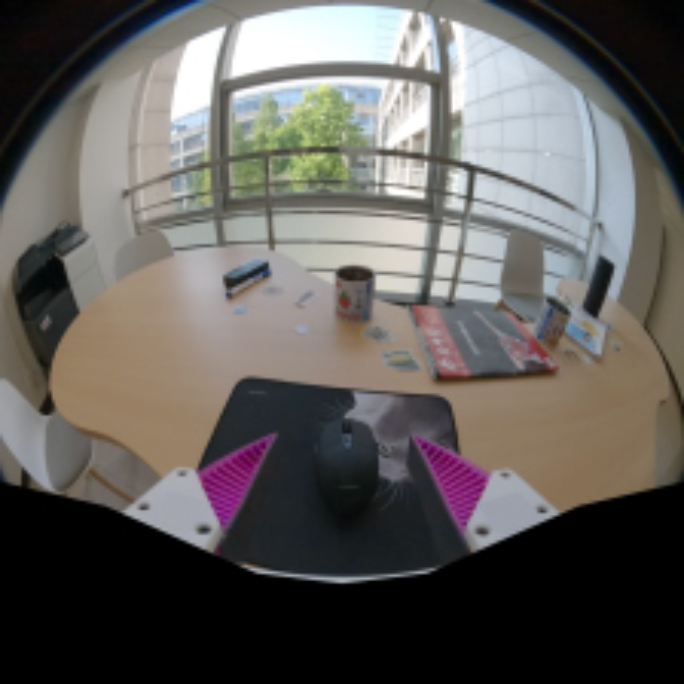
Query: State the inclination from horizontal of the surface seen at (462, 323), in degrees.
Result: 1
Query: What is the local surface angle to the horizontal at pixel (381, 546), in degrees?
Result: 0
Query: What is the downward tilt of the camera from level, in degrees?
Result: 38
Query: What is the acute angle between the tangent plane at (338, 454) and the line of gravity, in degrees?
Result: 76
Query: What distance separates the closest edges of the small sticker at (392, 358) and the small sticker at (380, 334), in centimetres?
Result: 3.7
